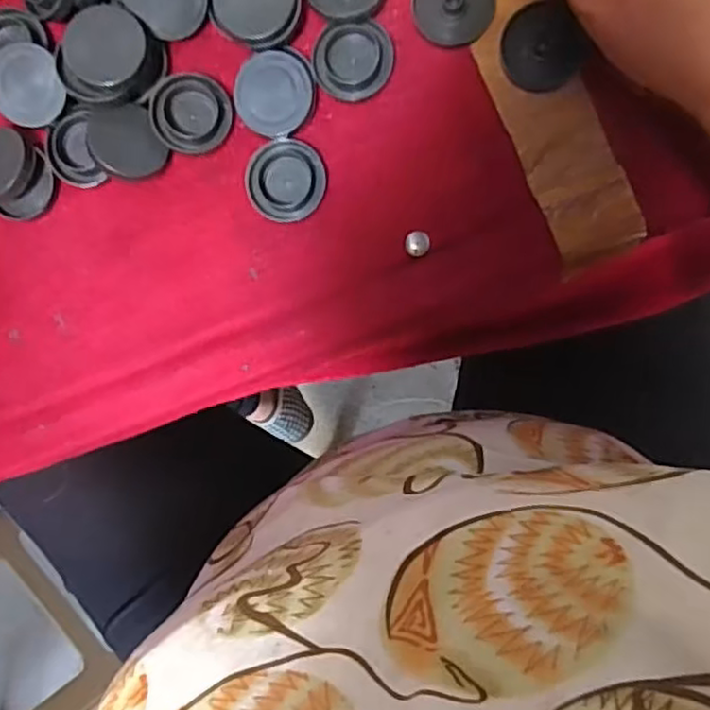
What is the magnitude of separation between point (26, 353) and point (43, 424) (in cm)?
3.3

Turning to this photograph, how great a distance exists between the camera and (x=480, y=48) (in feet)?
0.948

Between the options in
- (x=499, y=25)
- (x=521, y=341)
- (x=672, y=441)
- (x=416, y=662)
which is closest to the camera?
(x=416, y=662)

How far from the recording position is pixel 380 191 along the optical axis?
29.4 cm

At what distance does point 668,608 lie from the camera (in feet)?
0.571

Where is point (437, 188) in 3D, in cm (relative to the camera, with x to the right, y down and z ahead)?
(3.4, -6.9, 29.3)

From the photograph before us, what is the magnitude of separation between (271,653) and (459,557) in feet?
0.218

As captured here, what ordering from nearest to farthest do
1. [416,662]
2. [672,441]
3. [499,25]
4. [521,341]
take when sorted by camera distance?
[416,662]
[499,25]
[521,341]
[672,441]

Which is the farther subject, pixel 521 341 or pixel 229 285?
pixel 521 341

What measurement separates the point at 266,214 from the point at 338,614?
17.1cm

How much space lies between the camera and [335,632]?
0.205 metres

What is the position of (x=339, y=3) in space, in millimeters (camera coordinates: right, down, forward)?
(-6, -144, 294)

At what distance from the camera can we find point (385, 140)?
29.3 cm

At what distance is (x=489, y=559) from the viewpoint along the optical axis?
0.680ft

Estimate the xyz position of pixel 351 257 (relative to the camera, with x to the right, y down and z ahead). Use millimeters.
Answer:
(-2, -40, 293)

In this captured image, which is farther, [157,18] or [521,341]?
[521,341]

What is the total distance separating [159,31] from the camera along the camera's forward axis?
0.291 meters

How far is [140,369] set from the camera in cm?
30.8

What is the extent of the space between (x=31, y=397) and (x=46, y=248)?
6.9cm

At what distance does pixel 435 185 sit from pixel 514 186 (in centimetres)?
3.3

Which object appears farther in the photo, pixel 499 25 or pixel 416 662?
pixel 499 25

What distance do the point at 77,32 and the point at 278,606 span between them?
23.4 cm

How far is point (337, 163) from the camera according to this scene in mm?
294
